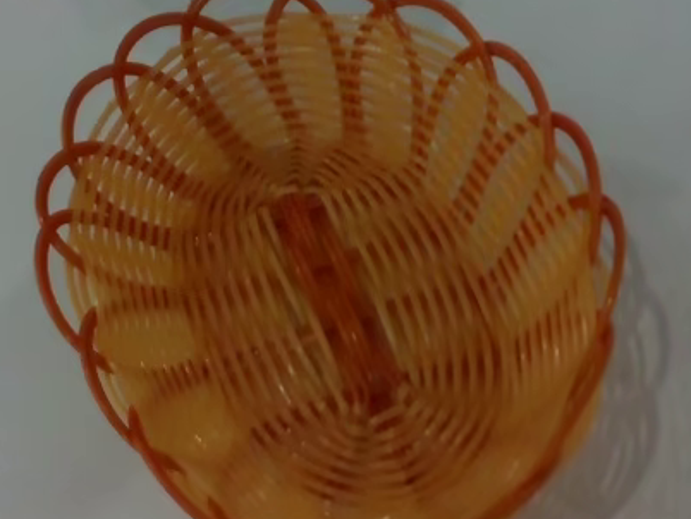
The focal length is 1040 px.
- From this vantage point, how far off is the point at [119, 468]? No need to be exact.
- 290 mm
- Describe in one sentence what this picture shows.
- An empty oval woven basket in yellow and orange-red, with a looped rim, sits on a plain pale grey surface.
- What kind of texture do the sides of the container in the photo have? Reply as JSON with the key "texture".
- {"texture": "woven"}
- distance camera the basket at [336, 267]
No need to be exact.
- 289 mm
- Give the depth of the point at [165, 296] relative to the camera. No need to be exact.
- 288 mm
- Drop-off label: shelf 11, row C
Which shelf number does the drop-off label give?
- Shelf 11
